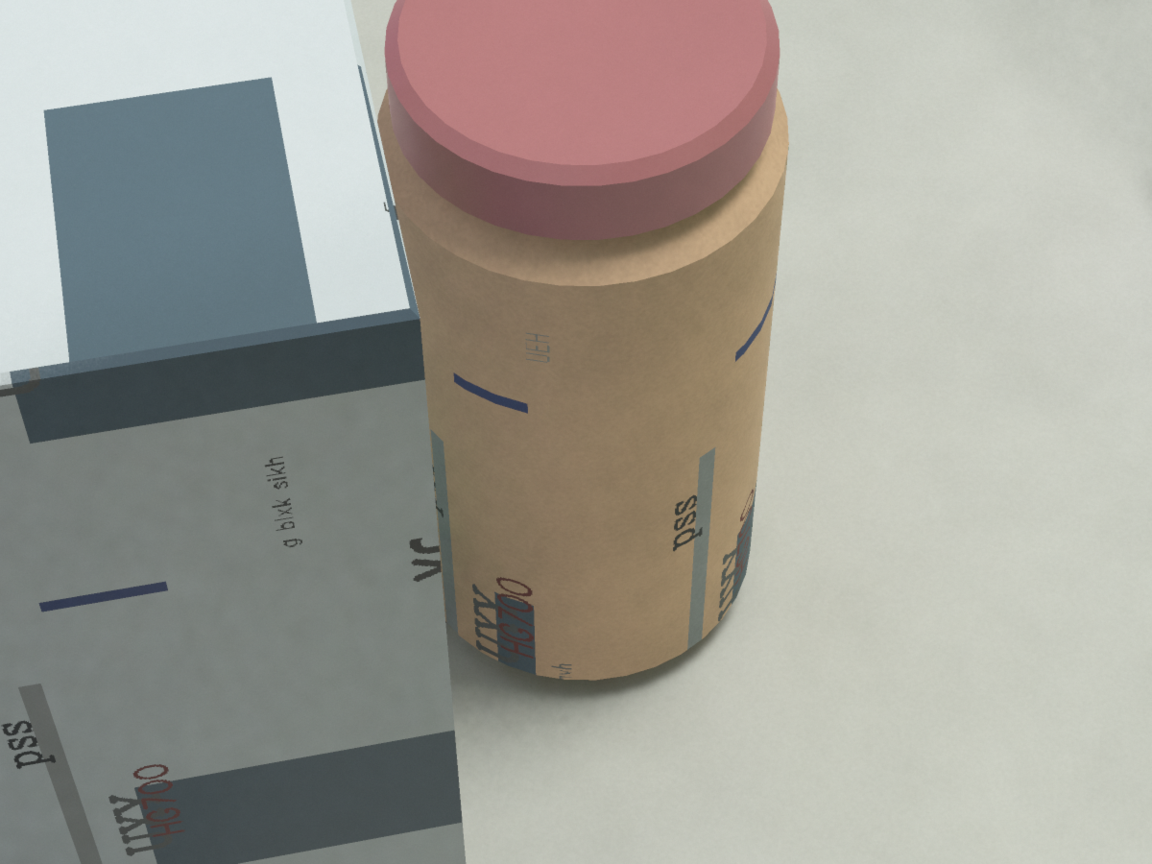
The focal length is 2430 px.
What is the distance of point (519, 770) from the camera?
424 millimetres

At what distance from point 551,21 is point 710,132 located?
0.101 ft

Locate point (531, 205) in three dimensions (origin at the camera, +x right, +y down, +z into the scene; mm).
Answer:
(-6, -31, 335)

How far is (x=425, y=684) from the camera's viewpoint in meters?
0.278

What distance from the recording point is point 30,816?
0.283 meters

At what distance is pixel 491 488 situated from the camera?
389 millimetres

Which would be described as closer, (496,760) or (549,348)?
(549,348)

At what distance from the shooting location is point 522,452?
0.377 metres

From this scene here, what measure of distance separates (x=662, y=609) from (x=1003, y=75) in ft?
0.570

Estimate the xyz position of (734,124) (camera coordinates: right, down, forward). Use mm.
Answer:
(22, -43, 336)

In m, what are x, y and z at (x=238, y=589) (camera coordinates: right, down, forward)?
(-0.036, 0.017, 0.255)

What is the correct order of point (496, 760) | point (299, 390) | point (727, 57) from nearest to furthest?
1. point (299, 390)
2. point (727, 57)
3. point (496, 760)

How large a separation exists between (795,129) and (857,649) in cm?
13.0

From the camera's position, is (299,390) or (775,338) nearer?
(299,390)

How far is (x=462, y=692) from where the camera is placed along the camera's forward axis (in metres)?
0.434

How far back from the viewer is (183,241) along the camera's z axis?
232 millimetres

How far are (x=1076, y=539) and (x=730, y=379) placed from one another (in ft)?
0.352

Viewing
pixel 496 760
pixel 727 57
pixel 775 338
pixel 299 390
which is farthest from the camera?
pixel 775 338

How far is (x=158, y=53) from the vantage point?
24.7 cm

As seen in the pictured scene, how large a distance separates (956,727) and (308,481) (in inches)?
8.41

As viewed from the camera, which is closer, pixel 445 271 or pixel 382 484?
pixel 382 484

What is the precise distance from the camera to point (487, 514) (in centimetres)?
39.5

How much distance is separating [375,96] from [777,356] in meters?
0.110
